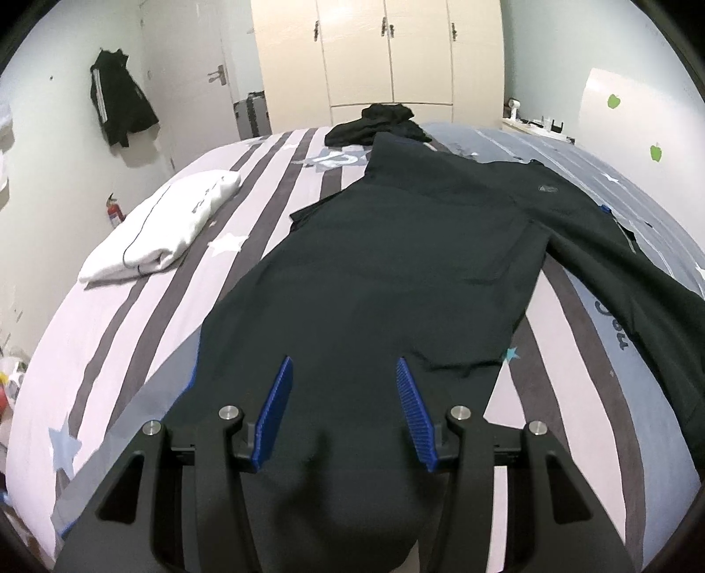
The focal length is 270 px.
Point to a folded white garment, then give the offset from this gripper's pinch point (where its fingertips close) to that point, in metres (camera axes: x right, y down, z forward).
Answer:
(162,229), offset (-0.284, -0.127, 0.216)

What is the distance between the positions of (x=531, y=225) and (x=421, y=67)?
1.519m

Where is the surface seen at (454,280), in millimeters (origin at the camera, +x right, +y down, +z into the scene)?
(109, -8, 257)

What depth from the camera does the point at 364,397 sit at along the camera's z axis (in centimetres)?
18.6

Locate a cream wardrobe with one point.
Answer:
(375, 53)

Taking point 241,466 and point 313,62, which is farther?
point 313,62

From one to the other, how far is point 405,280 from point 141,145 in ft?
8.412

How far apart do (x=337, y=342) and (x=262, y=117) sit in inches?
70.04

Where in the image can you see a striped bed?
[110, 318]

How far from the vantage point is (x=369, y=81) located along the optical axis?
49.26 inches

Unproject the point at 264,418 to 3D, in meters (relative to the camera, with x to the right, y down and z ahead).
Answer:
(-0.025, 0.040, 0.075)

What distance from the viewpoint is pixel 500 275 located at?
9.84 inches

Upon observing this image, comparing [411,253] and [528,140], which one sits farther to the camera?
[528,140]

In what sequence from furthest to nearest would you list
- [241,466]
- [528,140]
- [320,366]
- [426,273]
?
[528,140] → [426,273] → [320,366] → [241,466]

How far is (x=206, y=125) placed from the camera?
69.52 inches

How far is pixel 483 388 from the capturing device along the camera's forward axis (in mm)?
178

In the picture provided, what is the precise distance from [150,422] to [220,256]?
32.6cm

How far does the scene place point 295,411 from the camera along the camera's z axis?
0.600 feet

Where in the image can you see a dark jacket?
[118, 108]

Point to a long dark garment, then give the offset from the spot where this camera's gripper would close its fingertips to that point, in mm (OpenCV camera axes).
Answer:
(396, 264), offset (55, -62, 156)

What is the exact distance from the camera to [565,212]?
1.120ft

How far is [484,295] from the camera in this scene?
238 millimetres
